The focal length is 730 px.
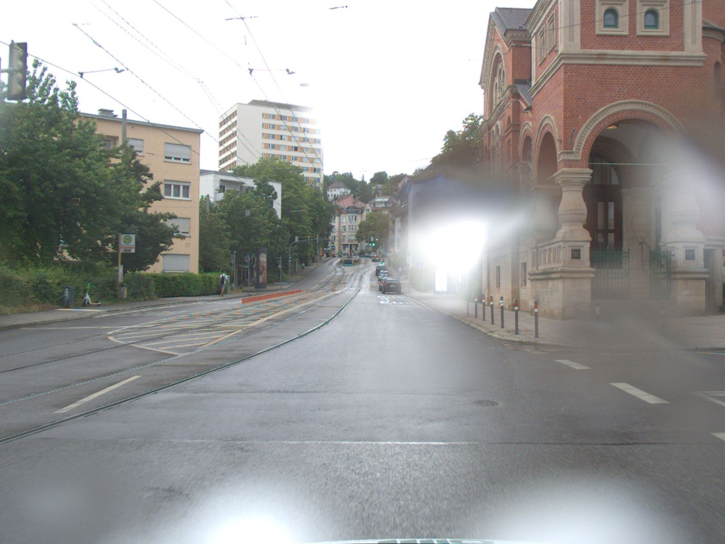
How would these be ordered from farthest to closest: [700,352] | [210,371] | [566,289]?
[566,289]
[700,352]
[210,371]

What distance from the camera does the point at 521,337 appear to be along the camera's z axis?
17544mm

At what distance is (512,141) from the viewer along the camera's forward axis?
102ft

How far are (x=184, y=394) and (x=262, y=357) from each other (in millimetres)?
3895

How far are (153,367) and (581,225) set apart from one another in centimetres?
1521

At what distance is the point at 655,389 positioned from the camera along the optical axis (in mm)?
8857

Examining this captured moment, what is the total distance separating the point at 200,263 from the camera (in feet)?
195

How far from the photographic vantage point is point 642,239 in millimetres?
26217

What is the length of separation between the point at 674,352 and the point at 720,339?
281 centimetres

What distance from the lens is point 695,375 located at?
10062 mm

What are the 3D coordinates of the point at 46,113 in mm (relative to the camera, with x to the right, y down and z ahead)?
(-14834, -7118, 35090)

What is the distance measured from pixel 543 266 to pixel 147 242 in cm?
2628

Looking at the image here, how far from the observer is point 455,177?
51262 mm

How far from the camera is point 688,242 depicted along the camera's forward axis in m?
22.0

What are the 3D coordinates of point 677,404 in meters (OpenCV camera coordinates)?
(3.46, 1.39, 7.90)

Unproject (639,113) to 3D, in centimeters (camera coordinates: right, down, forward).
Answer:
(873, -477, 2269)

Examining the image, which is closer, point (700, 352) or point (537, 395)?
point (537, 395)

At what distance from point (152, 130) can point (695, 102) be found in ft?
145

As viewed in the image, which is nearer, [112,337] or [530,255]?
[112,337]

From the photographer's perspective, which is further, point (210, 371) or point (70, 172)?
point (70, 172)

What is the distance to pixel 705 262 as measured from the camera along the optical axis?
22539 millimetres

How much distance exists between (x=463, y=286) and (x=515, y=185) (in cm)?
2139

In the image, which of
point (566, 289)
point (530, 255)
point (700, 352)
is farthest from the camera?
point (530, 255)
